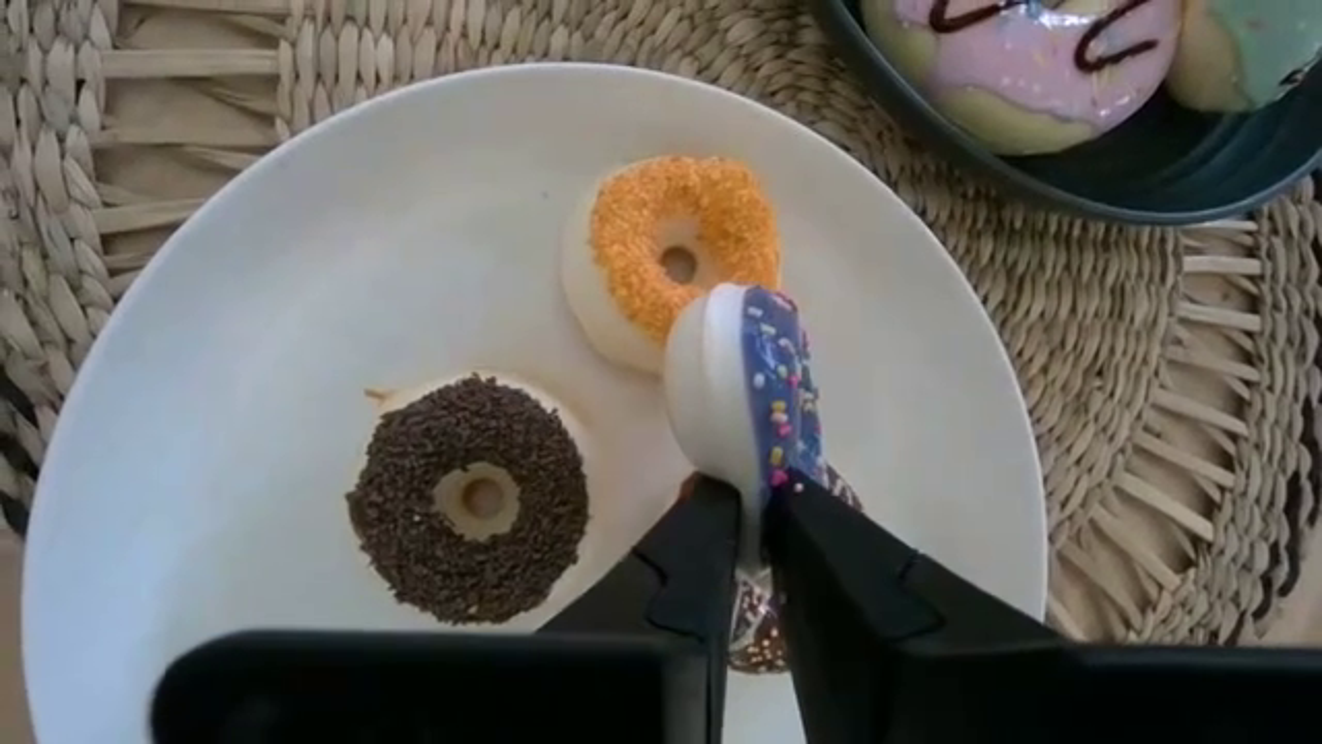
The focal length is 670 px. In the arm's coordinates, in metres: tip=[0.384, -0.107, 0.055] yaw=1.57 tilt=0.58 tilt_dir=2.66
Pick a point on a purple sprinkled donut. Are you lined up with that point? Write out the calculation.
Purple sprinkled donut: at (748, 393)
Spot straight below the gripper: (650, 493)
Offset right in the image ≈ -0.003 m
Offset up in the image ≈ 0.015 m
Image right, in the arm's axes = (cos(yaw), sin(yaw)) = (cos(1.57), sin(1.57)) = (0.001, 1.000)
Image up, in the arm's axes = (-sin(yaw), cos(yaw)) = (-1.000, 0.001)
Move = offset right × image right + offset up × image up = -0.003 × (0.001, 1.000) + 0.015 × (-1.000, 0.001) = (-0.015, -0.003) m
Target = tip + move = (0.384, -0.107) + (-0.015, -0.003) = (0.369, -0.110) m
Length of the move = √((-0.015)² + (-0.003)²) = 0.015 m
Lined up (within 0.02 m)? 0.015 < 0.02, so yes
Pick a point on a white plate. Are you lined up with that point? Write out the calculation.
White plate: at (246, 311)
Spot straight below the gripper: (650, 493)
Offset right in the image ≈ -0.082 m
Offset up in the image ≈ 0.034 m
Image right, in the arm's axes = (cos(yaw), sin(yaw)) = (cos(1.57), sin(1.57)) = (0.001, 1.000)
Image up, in the arm's axes = (-sin(yaw), cos(yaw)) = (-1.000, 0.001)
Move = offset right × image right + offset up × image up = -0.082 × (0.001, 1.000) + 0.034 × (-1.000, 0.001) = (-0.034, -0.082) m
Target = tip + move = (0.384, -0.107) + (-0.034, -0.082) = (0.350, -0.189) m
Length of the move = √((-0.034)² + (-0.082)²) = 0.089 m
Lined up (within 0.02 m)? 0.089 ≥ 0.02, so no
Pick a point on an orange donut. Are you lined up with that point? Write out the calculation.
Orange donut: at (666, 246)
Spot straight below the gripper: (650, 493)
Offset right in the image ≈ -0.004 m
Offset up in the image ≈ 0.051 m
Image right, in the arm's axes = (cos(yaw), sin(yaw)) = (cos(1.57), sin(1.57)) = (0.001, 1.000)
Image up, in the arm's axes = (-sin(yaw), cos(yaw)) = (-1.000, 0.001)
Move = offset right × image right + offset up × image up = -0.004 × (0.001, 1.000) + 0.051 × (-1.000, 0.001) = (-0.051, -0.004) m
Target = tip + move = (0.384, -0.107) + (-0.051, -0.004) = (0.333, -0.111) m
Length of the move = √((-0.051)² + (-0.004)²) = 0.051 m
Lined up (within 0.02 m)? 0.051 ≥ 0.02, so no
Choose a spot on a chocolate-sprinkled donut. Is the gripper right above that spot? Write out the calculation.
Chocolate-sprinkled donut: at (465, 497)
Spot straight below the gripper: (650, 493)
Offset right in the image ≈ -0.041 m
Offset up in the image ≈ 0.000 m
Image right, in the arm's axes = (cos(yaw), sin(yaw)) = (cos(1.57), sin(1.57)) = (0.001, 1.000)
Image up, in the arm's axes = (-sin(yaw), cos(yaw)) = (-1.000, 0.001)
Move = offset right × image right + offset up × image up = -0.041 × (0.001, 1.000) + 0.000 × (-1.000, 0.001) = (0.000, -0.041) m
Target = tip + move = (0.384, -0.107) + (0.000, -0.041) = (0.384, -0.148) m
Length of the move = √(0.000² + (-0.041)²) = 0.041 m
Lined up (within 0.02 m)? 0.041 ≥ 0.02, so no
